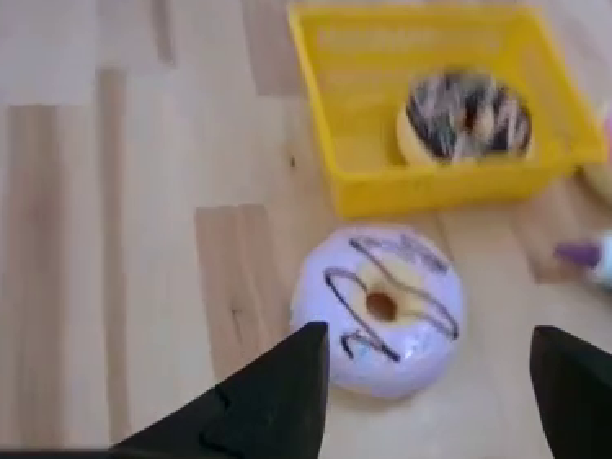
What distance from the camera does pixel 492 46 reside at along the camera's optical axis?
32.2cm

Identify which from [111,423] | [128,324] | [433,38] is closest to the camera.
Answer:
[111,423]

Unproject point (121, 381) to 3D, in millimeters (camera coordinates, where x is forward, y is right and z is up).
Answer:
(242, -80, -67)

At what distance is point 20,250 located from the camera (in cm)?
26.9

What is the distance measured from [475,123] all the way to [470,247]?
0.07m

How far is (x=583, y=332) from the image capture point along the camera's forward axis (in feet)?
0.89

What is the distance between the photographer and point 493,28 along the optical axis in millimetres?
313

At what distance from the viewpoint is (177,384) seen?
0.797 feet

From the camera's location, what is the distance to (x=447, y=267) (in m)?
0.25

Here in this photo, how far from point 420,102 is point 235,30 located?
0.13 m

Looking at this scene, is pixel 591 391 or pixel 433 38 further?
pixel 433 38

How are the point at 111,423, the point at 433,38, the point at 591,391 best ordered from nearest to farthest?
the point at 591,391, the point at 111,423, the point at 433,38

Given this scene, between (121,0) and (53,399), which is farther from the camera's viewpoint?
(121,0)

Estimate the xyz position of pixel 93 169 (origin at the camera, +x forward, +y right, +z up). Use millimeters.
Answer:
(295, -109, 31)

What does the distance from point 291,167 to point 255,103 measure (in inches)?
1.96

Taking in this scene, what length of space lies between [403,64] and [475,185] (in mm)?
100

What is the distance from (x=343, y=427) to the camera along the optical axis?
0.24 metres

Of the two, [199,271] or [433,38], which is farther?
[433,38]

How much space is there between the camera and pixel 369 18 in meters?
0.30

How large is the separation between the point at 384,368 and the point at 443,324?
0.04 m

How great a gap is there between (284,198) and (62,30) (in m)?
0.17

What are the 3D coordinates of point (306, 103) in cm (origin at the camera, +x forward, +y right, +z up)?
(33.2, 0.1, 7.7)

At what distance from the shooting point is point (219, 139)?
0.31 meters
